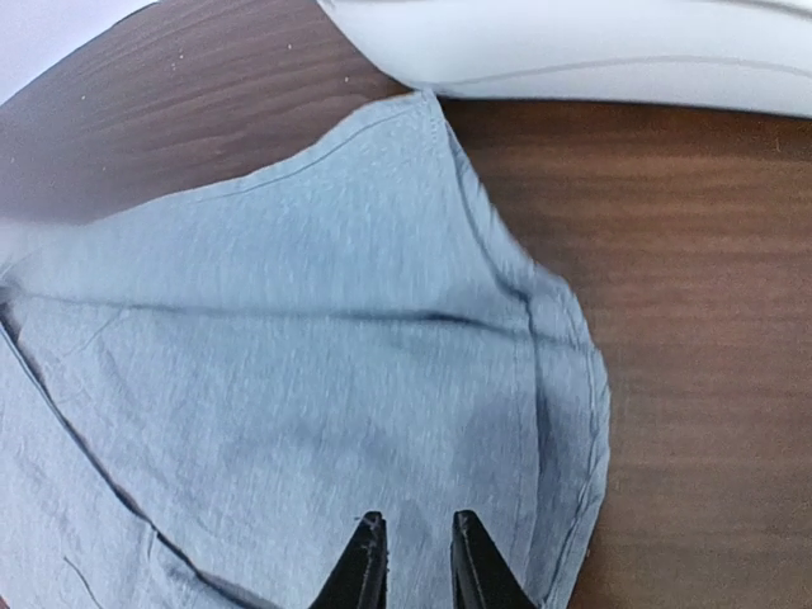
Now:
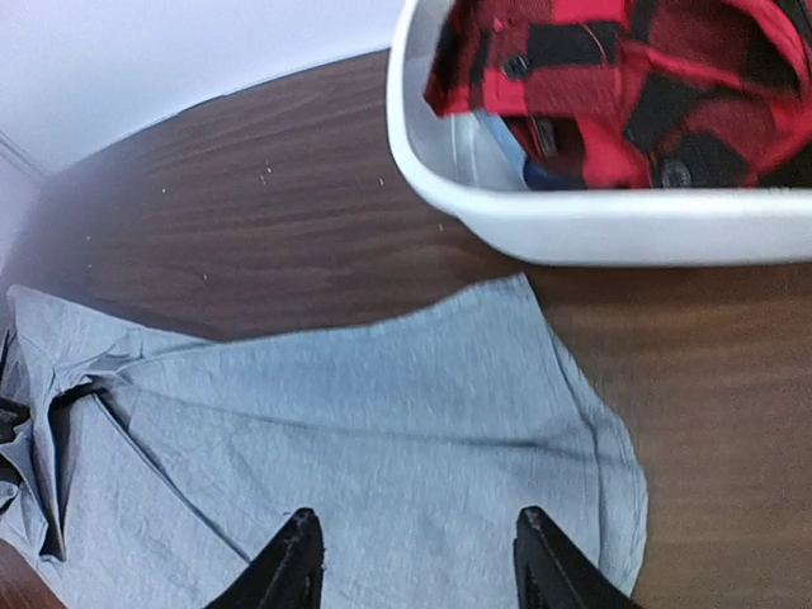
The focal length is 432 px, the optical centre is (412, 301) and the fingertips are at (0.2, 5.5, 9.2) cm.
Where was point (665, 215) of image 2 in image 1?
out of view
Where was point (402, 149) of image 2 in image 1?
out of view
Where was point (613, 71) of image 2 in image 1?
out of view
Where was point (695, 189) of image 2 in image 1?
out of view
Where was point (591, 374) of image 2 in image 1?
[520, 226]
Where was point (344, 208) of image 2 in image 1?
[247, 77]
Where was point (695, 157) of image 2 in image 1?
out of view
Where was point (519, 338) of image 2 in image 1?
[414, 167]
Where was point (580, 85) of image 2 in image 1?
out of view
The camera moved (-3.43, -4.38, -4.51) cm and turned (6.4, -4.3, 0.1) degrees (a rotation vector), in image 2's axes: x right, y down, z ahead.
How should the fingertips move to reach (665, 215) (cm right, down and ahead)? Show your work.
Match in image 1: out of view, so can't triangulate
Depth: about 12.8 cm
Right of the camera: about 8.7 cm
Down from the camera: about -3.0 cm
Offset = (right, down, depth) - fingertips = (8.7, -3.0, 12.8) - (0.2, 5.5, 9.2) = (8.5, -8.5, 3.6) cm
Would closing now pinch that exact spot? no
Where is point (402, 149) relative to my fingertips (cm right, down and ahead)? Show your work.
Match in image 1: out of view, so can't triangulate
Depth: about 17.4 cm
Right of the camera: about -0.4 cm
Down from the camera: about -6.4 cm
Offset = (right, down, depth) - fingertips = (-0.4, -6.4, 17.4) - (0.2, 5.5, 9.2) = (-0.6, -11.9, 8.2) cm
Would closing now pinch that exact spot? no
